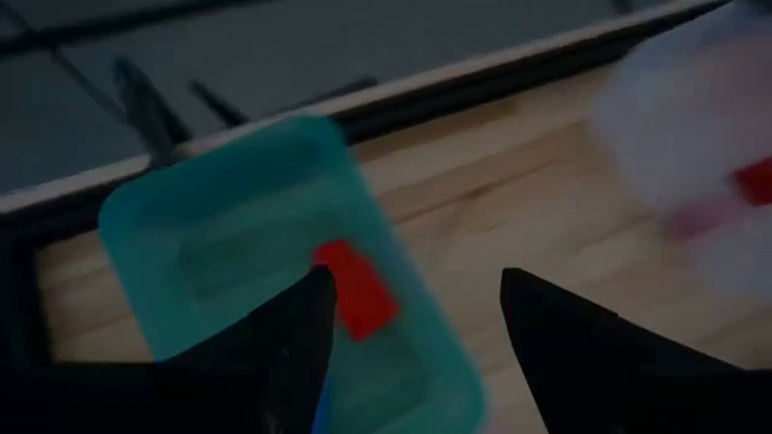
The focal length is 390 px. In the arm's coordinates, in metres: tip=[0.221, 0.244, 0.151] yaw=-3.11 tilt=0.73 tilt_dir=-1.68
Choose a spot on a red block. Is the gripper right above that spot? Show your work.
Red block: pixel (352, 287)
Spot straight below the gripper: (376, 335)
Offset right in the image ≈ -0.016 m
Offset up in the image ≈ 0.024 m
Image right, in the arm's axes = (cos(yaw), sin(yaw)) = (cos(-3.11), sin(-3.11)) = (-1.000, -0.032)
Image up, in the arm's axes = (-sin(yaw), cos(yaw)) = (0.032, -1.000)
Move = offset right × image right + offset up × image up = -0.016 × (-1.000, -0.032) + 0.024 × (0.032, -1.000) = (0.017, -0.023) m
Target = tip + move = (0.221, 0.244) + (0.017, -0.023) = (0.238, 0.221) m
Distance to move = √(0.017² + (-0.023)²) = 0.029 m
Lined up (within 0.02 m)? 0.029 ≥ 0.02, so no
